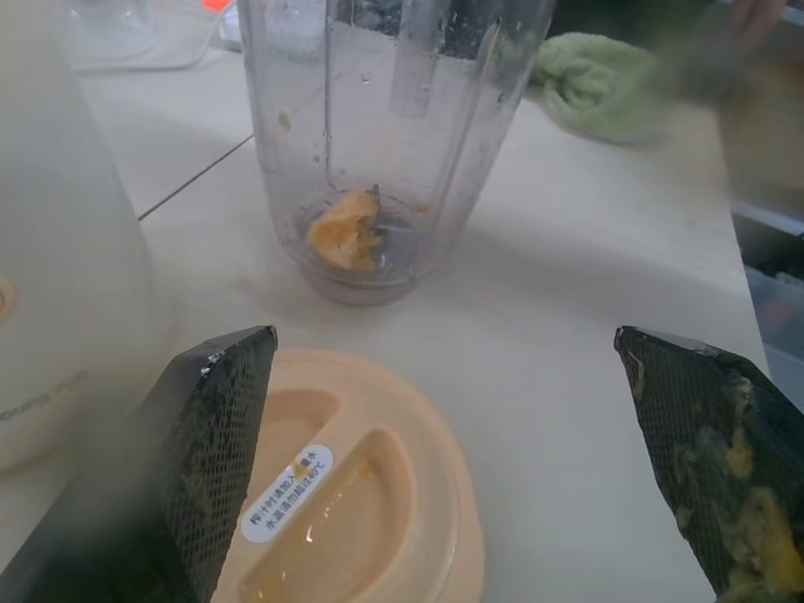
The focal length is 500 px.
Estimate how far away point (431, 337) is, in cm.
25.3
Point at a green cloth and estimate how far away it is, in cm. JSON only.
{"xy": [596, 81], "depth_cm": 46.4}
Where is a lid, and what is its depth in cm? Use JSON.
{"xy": [361, 474], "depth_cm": 17.7}
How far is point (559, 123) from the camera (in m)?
0.485
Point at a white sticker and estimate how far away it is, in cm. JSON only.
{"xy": [269, 514], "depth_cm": 15.2}
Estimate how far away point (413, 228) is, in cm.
21.5
